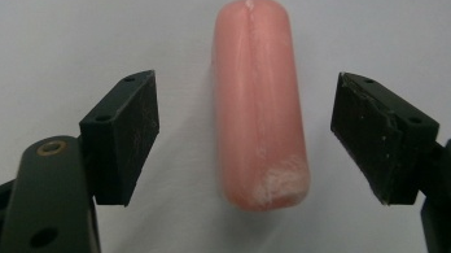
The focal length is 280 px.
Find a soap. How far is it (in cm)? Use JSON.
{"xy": [265, 173], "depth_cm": 9.0}
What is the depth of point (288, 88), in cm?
9.9
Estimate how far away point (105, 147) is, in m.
0.072
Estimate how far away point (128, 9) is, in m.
0.161
